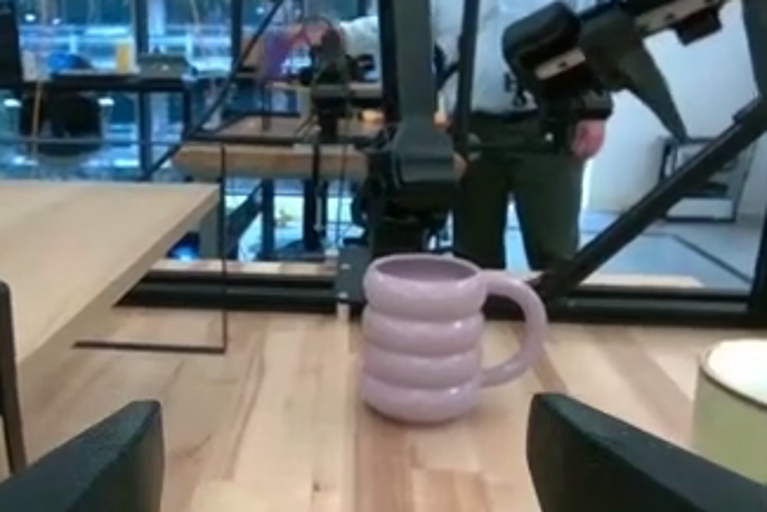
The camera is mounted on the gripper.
So how far away from us is the lavender mug at [440, 338] in this picture? (in mm) Answer in a sentence.

The camera is separated from the lavender mug at [440, 338] by 522 mm.

Tell me the sideways offset of the lavender mug at [440, 338] relative to the end effector. (in mm) Answer in a sentence.

In the left-right direction, the lavender mug at [440, 338] is displaced from the claw by 103 mm to the right.

